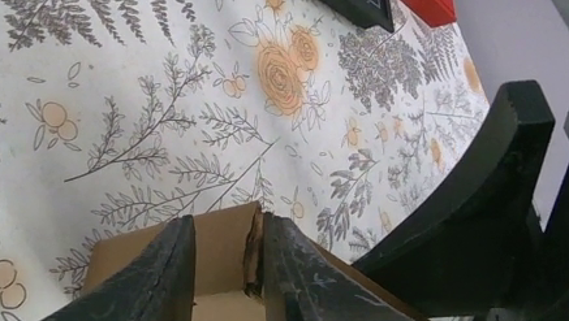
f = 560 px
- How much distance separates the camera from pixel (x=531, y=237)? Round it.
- 19 centimeters
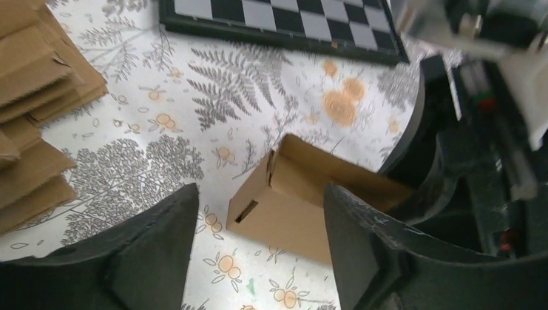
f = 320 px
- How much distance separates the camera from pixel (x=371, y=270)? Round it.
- 9 centimeters
